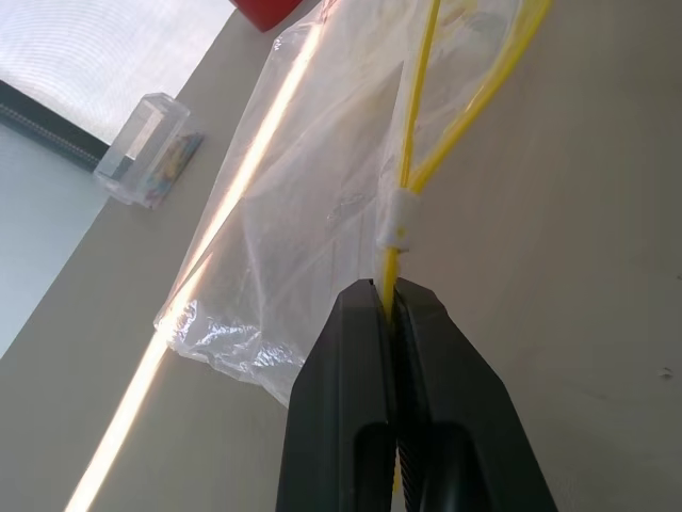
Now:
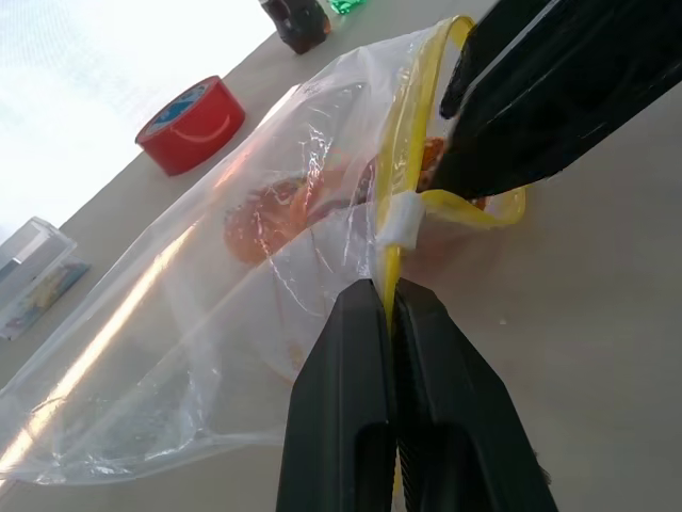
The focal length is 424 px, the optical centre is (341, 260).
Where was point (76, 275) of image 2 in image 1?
[194, 145]
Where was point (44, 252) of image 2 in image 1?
[161, 128]
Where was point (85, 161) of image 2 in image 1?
[176, 45]
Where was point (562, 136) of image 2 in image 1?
out of view
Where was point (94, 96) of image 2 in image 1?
out of view
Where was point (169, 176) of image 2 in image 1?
[262, 32]
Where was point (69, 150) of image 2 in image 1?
[159, 36]
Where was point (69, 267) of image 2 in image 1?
[187, 138]
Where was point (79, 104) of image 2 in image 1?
out of view
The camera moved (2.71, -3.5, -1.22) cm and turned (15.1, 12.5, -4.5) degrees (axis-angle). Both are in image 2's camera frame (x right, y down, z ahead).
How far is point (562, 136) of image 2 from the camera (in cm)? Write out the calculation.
Same point in image 1: out of view, so can't triangulate
Depth by eye ~ 9.2 cm
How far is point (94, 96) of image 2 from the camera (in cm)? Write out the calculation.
Same point in image 1: out of view, so can't triangulate
Depth by eye ~ 73.0 cm
